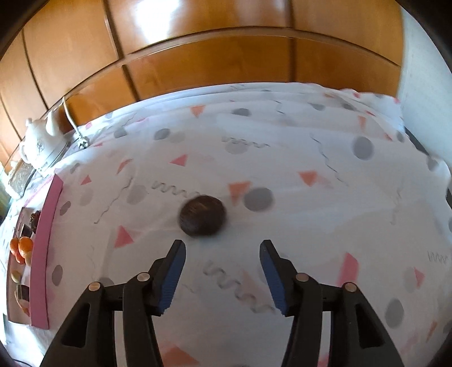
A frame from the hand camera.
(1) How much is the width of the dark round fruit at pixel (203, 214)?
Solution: 4.2 cm, roughly.
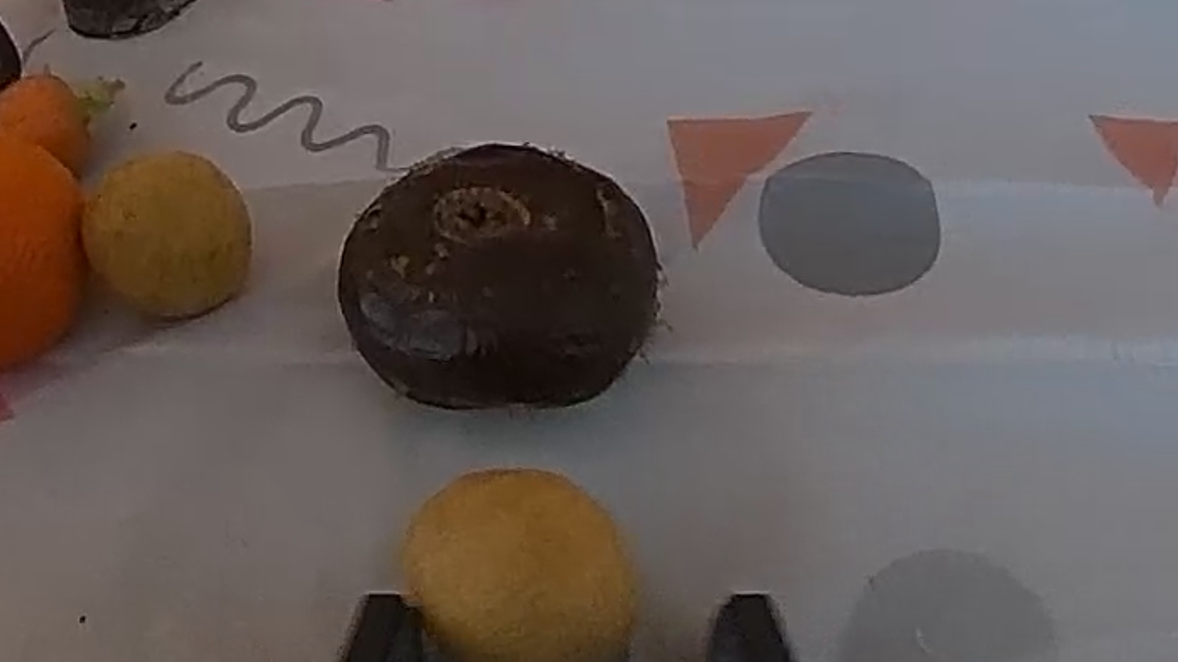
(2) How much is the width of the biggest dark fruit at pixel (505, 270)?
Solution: 4.3 cm, roughly.
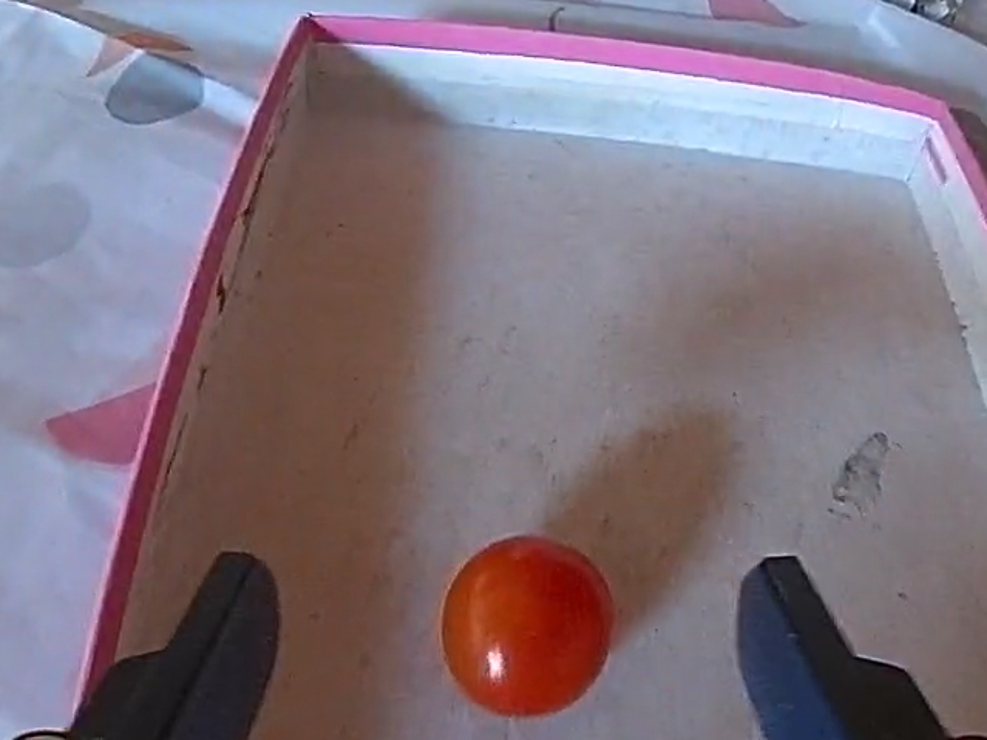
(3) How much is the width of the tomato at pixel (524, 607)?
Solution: 2.8 cm, roughly.
